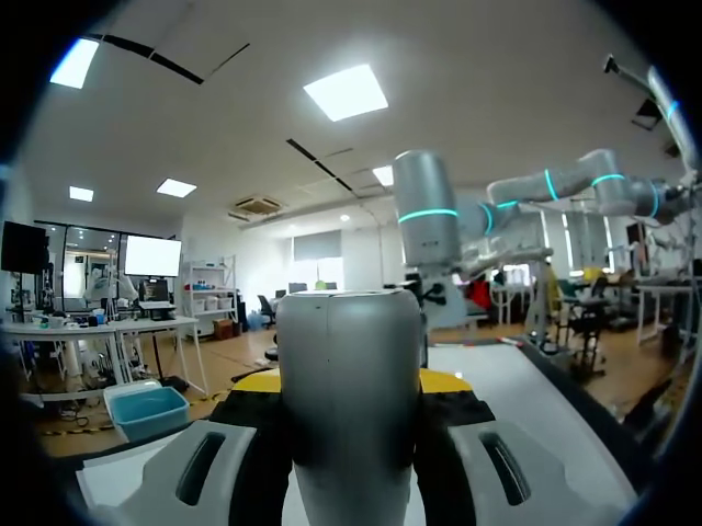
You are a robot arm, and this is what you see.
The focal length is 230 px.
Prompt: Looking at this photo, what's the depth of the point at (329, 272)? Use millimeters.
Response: Somewhere near 5465mm.

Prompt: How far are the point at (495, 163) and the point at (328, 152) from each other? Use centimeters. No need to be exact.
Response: It comes to 240cm.

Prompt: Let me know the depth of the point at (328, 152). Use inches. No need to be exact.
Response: Somewhere near 104in.

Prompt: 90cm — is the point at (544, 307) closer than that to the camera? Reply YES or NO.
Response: NO

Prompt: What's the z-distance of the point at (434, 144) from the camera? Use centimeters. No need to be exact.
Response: About 245cm from the camera.

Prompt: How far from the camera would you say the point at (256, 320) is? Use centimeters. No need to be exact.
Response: Roughly 500cm from the viewpoint.

